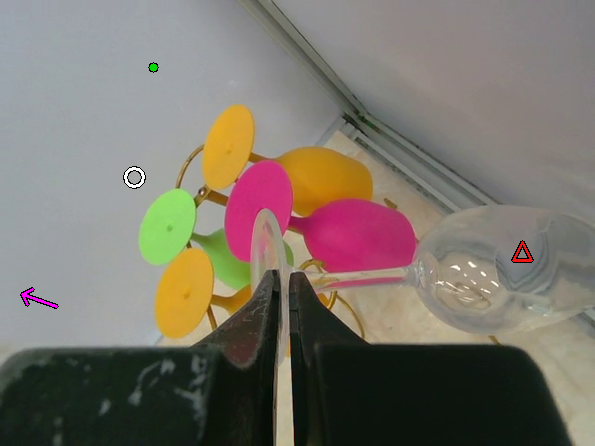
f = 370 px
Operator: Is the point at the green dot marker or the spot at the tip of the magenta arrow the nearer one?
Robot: the point at the green dot marker
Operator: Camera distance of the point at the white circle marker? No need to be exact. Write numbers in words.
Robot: sixty centimetres
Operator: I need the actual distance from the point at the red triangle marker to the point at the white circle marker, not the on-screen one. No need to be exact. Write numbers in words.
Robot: fifty-eight centimetres
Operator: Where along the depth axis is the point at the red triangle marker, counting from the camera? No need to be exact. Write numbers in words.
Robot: seventeen centimetres
